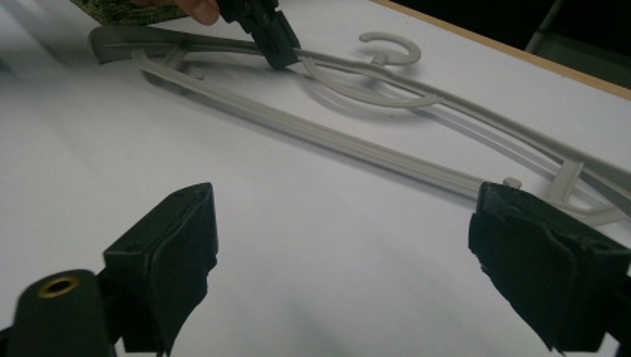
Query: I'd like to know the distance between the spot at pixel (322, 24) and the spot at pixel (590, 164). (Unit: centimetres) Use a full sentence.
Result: From the spot at pixel (322, 24) to the spot at pixel (590, 164) it is 29.7 cm.
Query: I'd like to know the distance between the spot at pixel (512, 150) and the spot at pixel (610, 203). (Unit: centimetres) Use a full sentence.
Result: From the spot at pixel (512, 150) to the spot at pixel (610, 203) it is 6.8 cm.
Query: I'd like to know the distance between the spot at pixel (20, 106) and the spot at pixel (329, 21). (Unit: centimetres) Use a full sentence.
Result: From the spot at pixel (20, 106) to the spot at pixel (329, 21) it is 31.1 cm.
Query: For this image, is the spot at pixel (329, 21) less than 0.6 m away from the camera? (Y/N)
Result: Y
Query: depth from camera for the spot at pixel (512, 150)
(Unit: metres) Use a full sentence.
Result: The depth of the spot at pixel (512, 150) is 0.246 m.
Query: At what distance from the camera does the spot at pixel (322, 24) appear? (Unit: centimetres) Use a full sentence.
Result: The spot at pixel (322, 24) sits 38.2 cm from the camera.
